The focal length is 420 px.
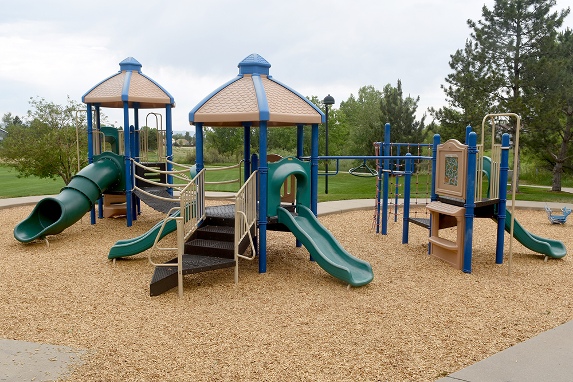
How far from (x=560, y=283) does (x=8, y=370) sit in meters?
7.22

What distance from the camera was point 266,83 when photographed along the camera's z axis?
7.11 meters

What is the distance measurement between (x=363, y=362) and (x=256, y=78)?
15.9 feet

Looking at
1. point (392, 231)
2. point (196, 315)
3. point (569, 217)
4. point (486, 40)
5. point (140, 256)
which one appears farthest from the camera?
point (486, 40)

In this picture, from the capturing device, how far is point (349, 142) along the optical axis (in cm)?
4528

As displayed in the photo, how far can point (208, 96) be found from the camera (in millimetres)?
6828

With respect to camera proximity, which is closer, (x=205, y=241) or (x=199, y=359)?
(x=199, y=359)

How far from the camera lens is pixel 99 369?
3824 mm

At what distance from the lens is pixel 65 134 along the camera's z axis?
1603 centimetres

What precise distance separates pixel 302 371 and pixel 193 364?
40.0 inches

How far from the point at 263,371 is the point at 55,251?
594 cm

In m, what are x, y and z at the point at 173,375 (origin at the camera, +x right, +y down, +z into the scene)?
(-1.01, 1.64, 3.72)

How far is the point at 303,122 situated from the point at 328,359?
401 cm

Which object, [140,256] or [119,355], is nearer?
[119,355]

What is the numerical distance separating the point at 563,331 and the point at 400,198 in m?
10.8

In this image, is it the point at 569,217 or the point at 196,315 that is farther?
the point at 569,217

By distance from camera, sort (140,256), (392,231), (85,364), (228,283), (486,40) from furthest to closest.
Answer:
(486,40), (392,231), (140,256), (228,283), (85,364)

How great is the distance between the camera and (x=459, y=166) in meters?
7.01

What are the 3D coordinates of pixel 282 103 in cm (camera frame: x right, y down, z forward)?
(-6, -142, 681)

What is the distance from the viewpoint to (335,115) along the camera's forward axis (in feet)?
141

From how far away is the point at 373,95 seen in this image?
2067 inches

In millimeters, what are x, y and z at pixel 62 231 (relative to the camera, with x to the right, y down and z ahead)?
(-4795, 870, 8953)

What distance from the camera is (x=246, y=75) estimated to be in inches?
283
